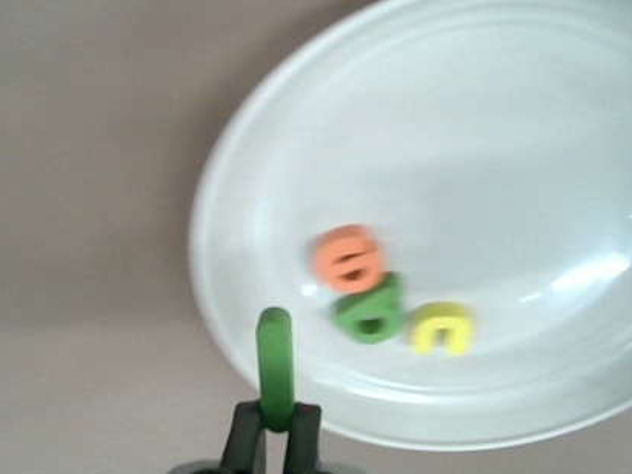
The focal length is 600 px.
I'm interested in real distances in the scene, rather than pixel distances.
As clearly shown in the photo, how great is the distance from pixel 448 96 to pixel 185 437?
21.0 cm

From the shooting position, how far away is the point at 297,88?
0.176 meters

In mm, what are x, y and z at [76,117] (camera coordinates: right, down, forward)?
(-80, -40, 198)

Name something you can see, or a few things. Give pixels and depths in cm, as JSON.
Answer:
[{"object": "beige plate", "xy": [517, 53], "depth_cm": 17.9}]

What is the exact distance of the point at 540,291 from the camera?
237 millimetres

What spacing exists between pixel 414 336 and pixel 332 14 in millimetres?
130

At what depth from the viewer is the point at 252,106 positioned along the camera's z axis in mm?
169

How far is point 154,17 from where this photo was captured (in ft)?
0.587

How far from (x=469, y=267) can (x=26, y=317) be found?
7.20 inches

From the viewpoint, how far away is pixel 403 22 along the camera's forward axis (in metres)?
0.166

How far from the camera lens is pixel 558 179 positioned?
8.16 inches

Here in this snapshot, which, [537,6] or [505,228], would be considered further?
[505,228]

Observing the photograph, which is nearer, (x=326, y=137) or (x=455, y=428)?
(x=326, y=137)

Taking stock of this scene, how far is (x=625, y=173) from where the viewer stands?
205 millimetres

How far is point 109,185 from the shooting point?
0.213m

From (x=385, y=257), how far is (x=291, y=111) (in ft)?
0.234

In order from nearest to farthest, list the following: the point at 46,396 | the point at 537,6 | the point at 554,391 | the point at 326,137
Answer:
the point at 537,6 < the point at 326,137 < the point at 554,391 < the point at 46,396

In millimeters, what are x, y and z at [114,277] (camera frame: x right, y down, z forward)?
(-80, 16, 238)
